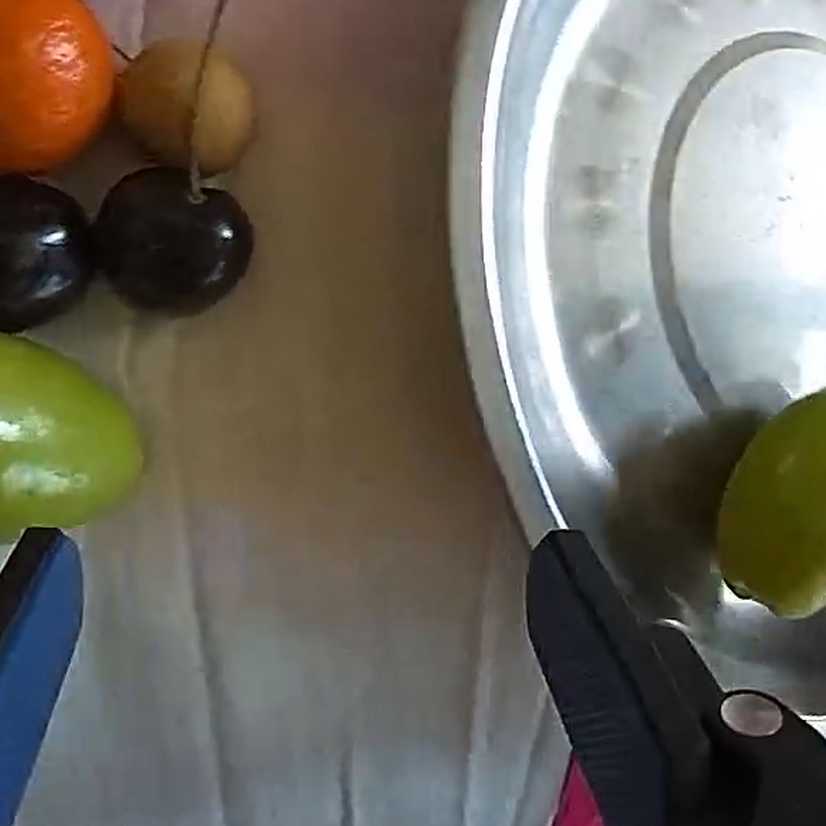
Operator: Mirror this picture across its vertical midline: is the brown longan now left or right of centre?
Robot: Right.
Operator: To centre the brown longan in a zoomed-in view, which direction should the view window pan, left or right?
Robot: Left.
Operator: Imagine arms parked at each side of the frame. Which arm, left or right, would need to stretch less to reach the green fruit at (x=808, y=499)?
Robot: Right.
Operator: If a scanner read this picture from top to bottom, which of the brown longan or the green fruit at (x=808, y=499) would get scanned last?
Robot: The green fruit.
